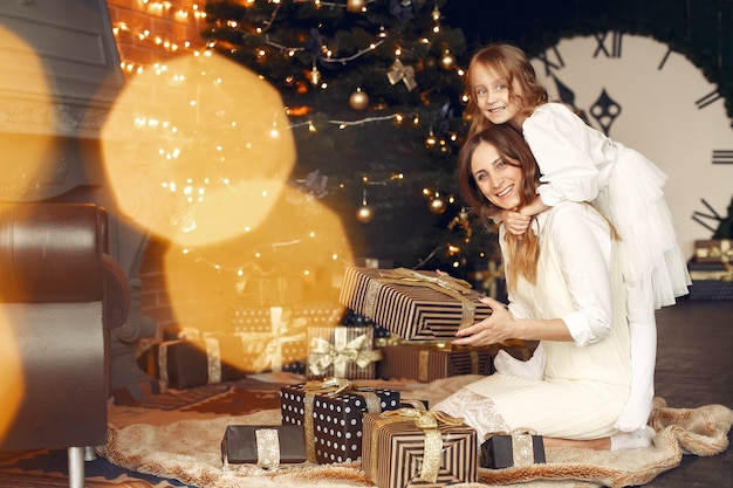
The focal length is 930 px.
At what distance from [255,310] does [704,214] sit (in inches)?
157

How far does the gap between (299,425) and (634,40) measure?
207 inches

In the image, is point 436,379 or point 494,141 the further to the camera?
point 436,379

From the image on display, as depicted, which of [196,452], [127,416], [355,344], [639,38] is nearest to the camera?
[196,452]

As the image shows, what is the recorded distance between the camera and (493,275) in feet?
19.6

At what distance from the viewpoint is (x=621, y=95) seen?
6.88 meters

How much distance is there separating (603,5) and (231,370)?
4.56 m

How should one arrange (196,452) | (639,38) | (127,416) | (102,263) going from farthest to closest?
(639,38)
(127,416)
(196,452)
(102,263)

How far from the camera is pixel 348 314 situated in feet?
13.2

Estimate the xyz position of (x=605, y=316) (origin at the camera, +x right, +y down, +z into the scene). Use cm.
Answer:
(58, 18, 225)

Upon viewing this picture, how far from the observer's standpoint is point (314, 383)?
2549 mm

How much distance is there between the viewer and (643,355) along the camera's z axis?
2.45 metres

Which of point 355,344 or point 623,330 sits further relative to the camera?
point 355,344

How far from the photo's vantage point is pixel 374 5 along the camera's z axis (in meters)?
4.22

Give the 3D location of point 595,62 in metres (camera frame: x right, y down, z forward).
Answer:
(1.71, -1.36, 6.95)

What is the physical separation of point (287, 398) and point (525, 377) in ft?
2.16

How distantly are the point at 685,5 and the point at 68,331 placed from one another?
596 centimetres

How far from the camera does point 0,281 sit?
2064 millimetres

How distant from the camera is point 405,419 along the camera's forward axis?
2.13 metres

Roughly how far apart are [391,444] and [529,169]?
2.70 feet

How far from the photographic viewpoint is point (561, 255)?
2.30 meters

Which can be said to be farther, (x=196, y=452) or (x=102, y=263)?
(x=196, y=452)

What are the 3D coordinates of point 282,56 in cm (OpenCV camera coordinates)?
(-37, -83, 413)
